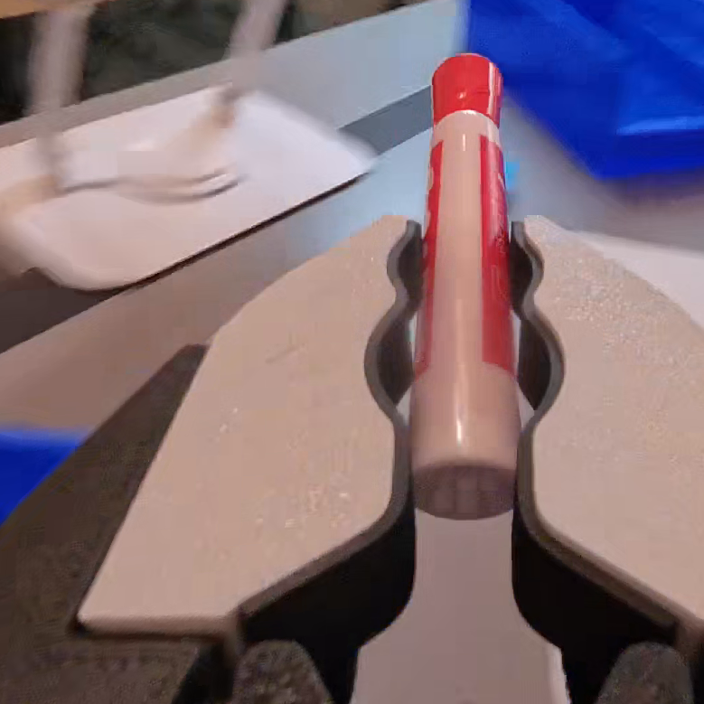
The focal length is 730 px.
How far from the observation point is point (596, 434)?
0.08m

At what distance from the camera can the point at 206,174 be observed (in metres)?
0.49

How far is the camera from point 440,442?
10.2 cm

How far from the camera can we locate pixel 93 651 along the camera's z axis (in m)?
0.07

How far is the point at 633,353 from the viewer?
0.09 meters

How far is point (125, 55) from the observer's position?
92.28 inches

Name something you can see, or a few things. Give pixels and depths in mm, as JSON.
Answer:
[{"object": "red-capped marker", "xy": [464, 272], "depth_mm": 124}]
